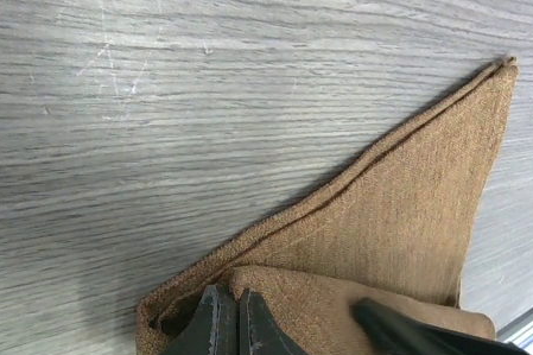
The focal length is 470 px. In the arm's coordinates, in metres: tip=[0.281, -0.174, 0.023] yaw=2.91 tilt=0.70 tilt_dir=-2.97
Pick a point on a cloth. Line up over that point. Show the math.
Cloth: at (385, 228)
Going straight down, the gripper lands at: (215, 279)
Gap right in the picture ~ 0.093 m
Gap up in the picture ~ -0.016 m (measured in the arm's xy plane; from this camera angle, the point appears above the landing spot)
Picture right, in the arm's axes = (cos(yaw), sin(yaw)) = (cos(2.91), sin(2.91)) = (-0.973, 0.230)
Picture up, in the arm's axes = (-sin(yaw), cos(yaw)) = (-0.230, -0.973)
Move = gap right * picture right + gap up * picture up = 0.093 * (-0.973, 0.230) + (-0.016) * (-0.230, -0.973) = (-0.087, 0.037) m
Target = tip + move = (0.281, -0.174) + (-0.087, 0.037) = (0.194, -0.137) m
Distance to move = sqrt((-0.087)**2 + 0.037**2) = 0.095 m
Already lined up (within 0.02 m)? 0.095 >= 0.02, so no
